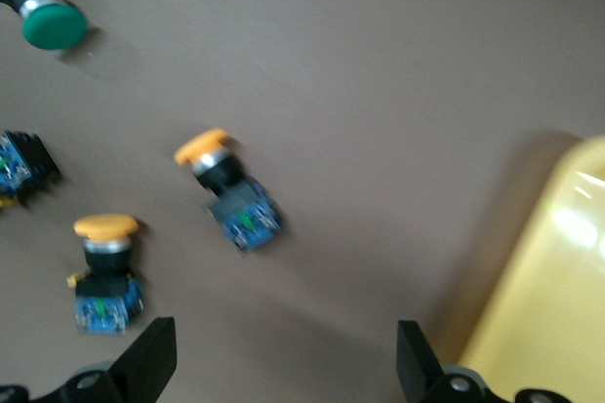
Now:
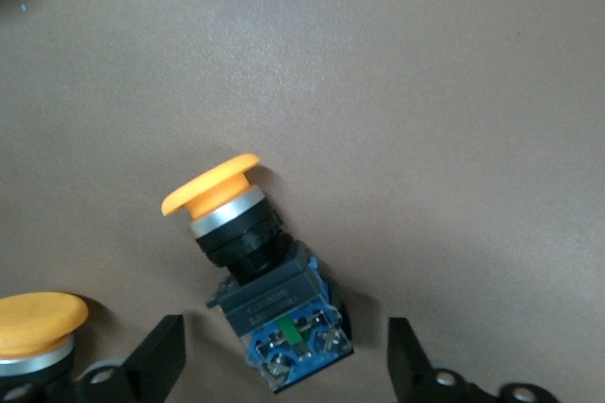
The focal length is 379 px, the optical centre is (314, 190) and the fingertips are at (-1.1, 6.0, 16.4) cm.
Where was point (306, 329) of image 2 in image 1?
[253, 218]
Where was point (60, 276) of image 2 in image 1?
[119, 206]
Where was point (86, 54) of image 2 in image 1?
[127, 79]
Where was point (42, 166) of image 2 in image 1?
[104, 144]
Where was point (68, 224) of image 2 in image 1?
[121, 176]
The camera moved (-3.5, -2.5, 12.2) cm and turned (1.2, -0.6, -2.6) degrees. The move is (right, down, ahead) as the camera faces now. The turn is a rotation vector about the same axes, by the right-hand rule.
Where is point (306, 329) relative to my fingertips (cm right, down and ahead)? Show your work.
Same point in image 1: (253, 218)
Lens distortion: small
With the camera's turn undone = (253, 218) rotated by (-1.2, 0.6, 2.6) degrees = (256, 223)
Shift in y = 223 − 329 = -106 px
Pixels from centre = 223 − 190 = 33 px
Depth = (focal length × move down − pixels from centre × move ahead) / shift = (379 × (-2.5) − 33 × 12.2) / (-106) = (-947.5 − 402.6) / (-106) = -1350.1 / (-106) = 12.7 cm
Right of the camera = (x − centre x) × depth / focal length = (306 − 314) × 12.7 / 379 = -0.3 cm
Down from the camera = (y − centre y) × depth / focal length = (329 − 190) × 12.7 / 379 = 4.7 cm
From the fingertips = (right, down, depth) − fingertips = (-0.3, 4.7, 12.7) − (-1.1, 6.0, 16.4) = (0.8, -1.3, -3.7) cm
Is that point where the fingertips would close? maybe
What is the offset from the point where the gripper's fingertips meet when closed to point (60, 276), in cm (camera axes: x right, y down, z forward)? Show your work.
Same point in image 1: (119, 206)
Lens distortion: small
With the camera's turn undone = (119, 206) rotated by (-1.2, 0.6, 2.6) degrees = (123, 205)
Shift in y = 205 − 276 = -71 px
Pixels from centre = 205 − 190 = 15 px
Depth = (focal length × move down − pixels from centre × move ahead) / shift = (379 × (-2.5) − 15 × 12.2) / (-71) = (-947.5 − 183) / (-71) = -1130.5 / (-71) = 15.9 cm
Right of the camera ≈ -10.8 cm
Down from the camera ≈ 3.7 cm
From the fingertips = (right, down, depth) − fingertips = (-10.8, 3.7, 15.9) − (-1.1, 6.0, 16.4) = (-9.7, -2.3, -0.5) cm
Is that point where the fingertips would close? no
